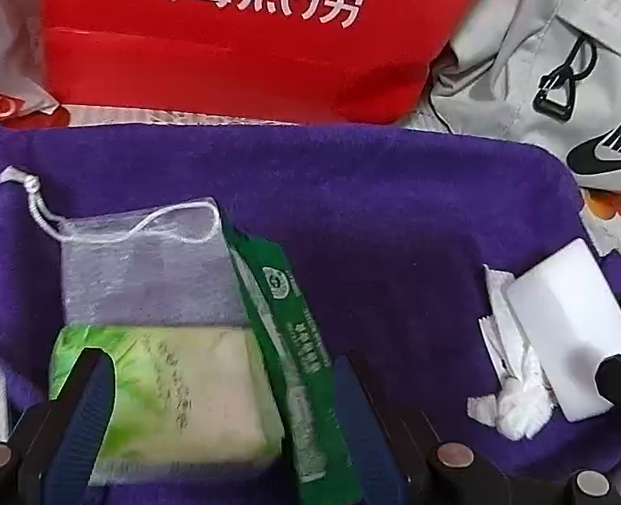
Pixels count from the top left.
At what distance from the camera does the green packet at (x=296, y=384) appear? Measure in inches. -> ~7.1 inches
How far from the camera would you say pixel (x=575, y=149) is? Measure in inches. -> ~13.2 inches
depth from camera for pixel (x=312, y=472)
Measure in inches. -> ~6.4 inches
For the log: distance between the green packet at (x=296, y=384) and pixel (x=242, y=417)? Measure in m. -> ~0.029 meters
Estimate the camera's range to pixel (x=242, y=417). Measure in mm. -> ~159 millimeters
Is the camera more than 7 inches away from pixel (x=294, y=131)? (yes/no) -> Yes
